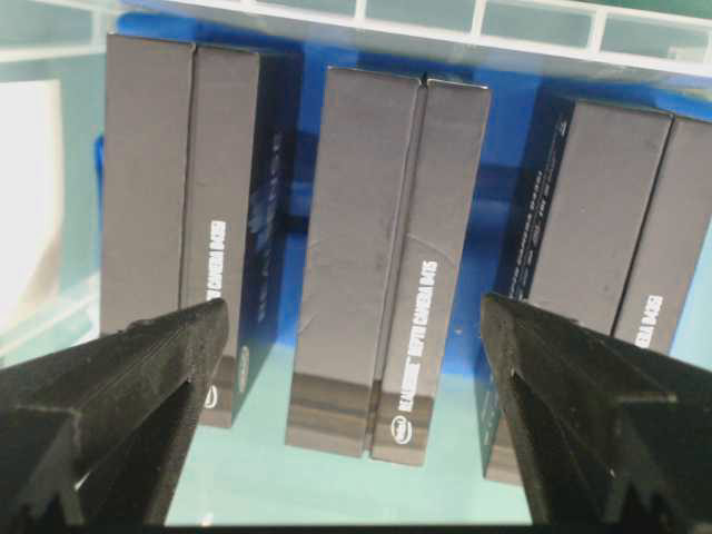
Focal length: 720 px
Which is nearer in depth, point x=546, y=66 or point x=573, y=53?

point x=573, y=53

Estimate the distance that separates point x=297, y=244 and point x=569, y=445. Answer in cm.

24.2 cm

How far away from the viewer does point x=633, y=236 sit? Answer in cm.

24.7 cm

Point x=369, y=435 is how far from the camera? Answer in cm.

29.2 cm

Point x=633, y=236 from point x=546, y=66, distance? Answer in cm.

6.5 cm

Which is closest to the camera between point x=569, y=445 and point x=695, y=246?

point x=569, y=445

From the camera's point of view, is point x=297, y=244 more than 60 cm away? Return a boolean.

false

